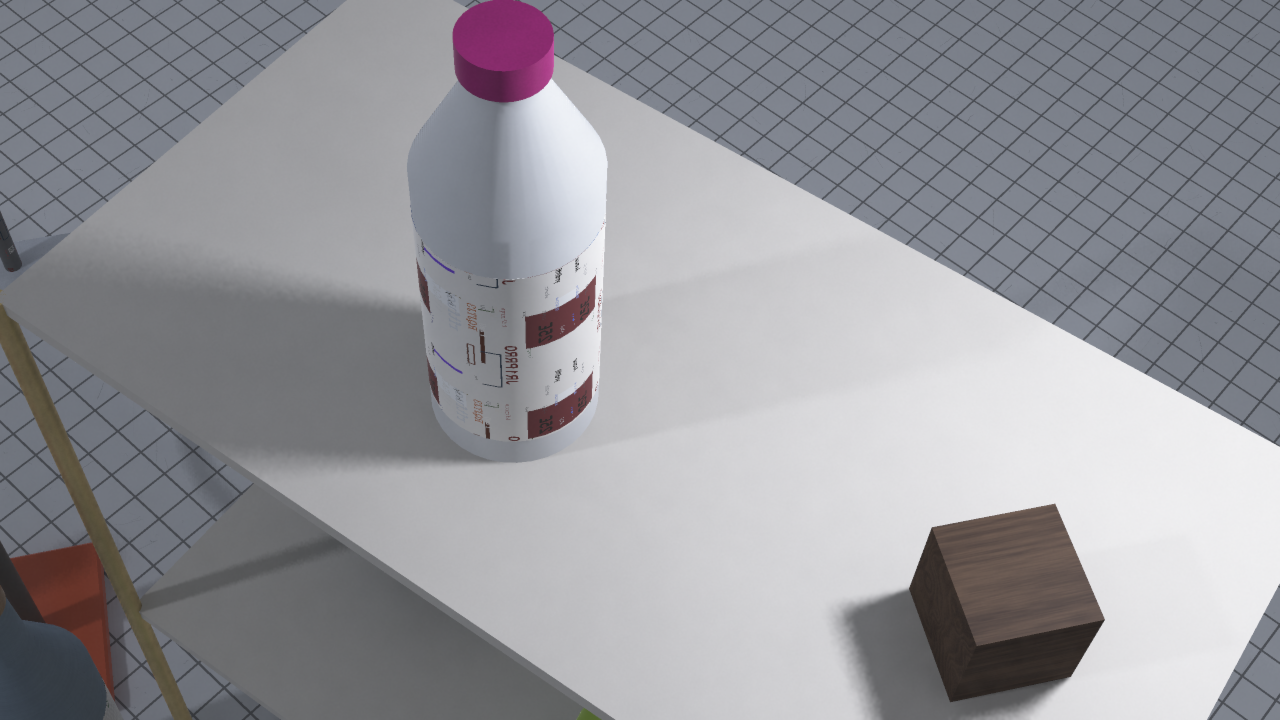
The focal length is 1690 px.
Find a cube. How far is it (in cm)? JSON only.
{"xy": [1004, 602], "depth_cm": 56.1}
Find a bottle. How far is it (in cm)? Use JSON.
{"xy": [509, 243], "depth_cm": 52.9}
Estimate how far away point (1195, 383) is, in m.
1.345
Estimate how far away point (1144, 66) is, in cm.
154.7
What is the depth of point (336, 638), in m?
0.886
